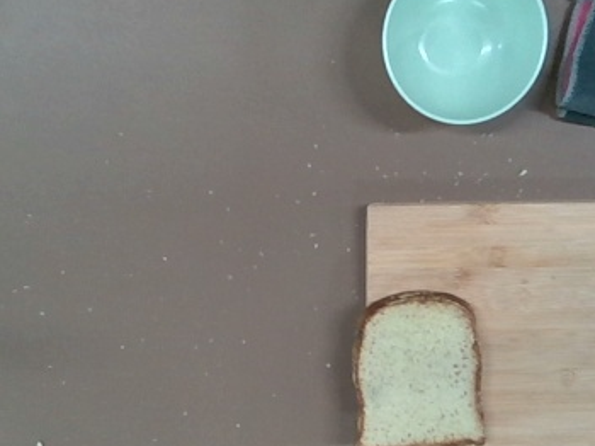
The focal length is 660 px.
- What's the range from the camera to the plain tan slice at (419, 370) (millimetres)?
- 552 mm
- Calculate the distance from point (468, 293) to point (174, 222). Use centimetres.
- 25.9 cm
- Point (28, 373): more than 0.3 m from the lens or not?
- Yes
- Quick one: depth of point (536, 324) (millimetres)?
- 560 mm
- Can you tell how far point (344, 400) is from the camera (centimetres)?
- 59.5 cm
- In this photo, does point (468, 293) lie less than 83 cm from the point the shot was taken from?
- Yes
